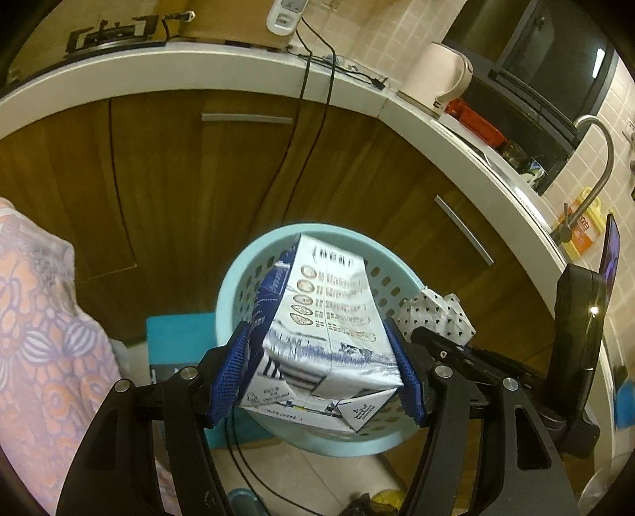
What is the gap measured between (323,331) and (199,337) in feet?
1.28

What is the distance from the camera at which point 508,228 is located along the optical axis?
266mm

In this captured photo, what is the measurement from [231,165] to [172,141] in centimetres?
11.3

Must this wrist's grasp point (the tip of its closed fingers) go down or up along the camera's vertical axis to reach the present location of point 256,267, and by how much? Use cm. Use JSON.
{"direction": "up", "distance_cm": 3.0}

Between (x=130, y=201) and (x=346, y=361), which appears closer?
(x=346, y=361)

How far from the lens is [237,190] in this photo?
1.339 feet

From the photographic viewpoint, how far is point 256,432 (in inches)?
13.20

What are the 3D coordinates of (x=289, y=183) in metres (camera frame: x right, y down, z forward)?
(-0.055, -0.159, 0.463)

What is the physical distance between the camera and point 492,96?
0.59 metres

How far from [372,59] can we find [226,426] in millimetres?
1151

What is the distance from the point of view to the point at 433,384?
0.230 feet

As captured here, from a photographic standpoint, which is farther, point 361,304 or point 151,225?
point 151,225

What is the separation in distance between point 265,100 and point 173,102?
13.1 cm

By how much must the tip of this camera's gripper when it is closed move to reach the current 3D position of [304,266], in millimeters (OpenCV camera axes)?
(-7, -33, 10)

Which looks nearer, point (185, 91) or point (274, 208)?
point (185, 91)

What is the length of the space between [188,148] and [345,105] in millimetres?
260

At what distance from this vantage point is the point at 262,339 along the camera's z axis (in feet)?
0.28

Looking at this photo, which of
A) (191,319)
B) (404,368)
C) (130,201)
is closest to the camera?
(404,368)

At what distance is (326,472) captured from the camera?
609 millimetres

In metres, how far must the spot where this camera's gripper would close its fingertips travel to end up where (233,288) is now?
0.11

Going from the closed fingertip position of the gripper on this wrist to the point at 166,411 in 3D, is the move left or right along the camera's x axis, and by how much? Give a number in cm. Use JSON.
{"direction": "left", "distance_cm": 4.4}

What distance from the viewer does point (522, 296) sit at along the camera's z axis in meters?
0.27

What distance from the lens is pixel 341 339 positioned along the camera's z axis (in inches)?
3.78

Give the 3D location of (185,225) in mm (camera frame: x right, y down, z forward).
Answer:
(-243, -71, 402)

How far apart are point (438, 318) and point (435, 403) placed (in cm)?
13.0

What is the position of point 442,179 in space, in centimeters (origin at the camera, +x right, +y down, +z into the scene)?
(20.6, -13.8, 34.6)

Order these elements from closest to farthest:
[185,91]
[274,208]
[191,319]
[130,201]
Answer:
1. [185,91]
2. [130,201]
3. [191,319]
4. [274,208]
